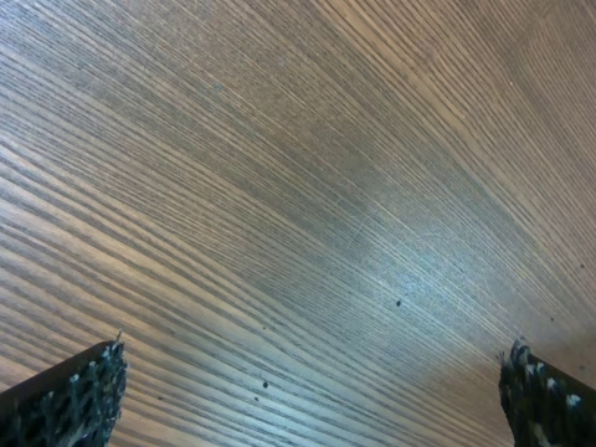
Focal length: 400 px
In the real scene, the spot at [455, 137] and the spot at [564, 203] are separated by 10 cm, point to point.
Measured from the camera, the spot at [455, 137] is 21 cm away.
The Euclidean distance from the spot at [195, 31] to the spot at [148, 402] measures 18 cm.
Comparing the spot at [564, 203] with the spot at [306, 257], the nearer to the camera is the spot at [306, 257].
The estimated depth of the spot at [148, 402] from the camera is 22 cm.
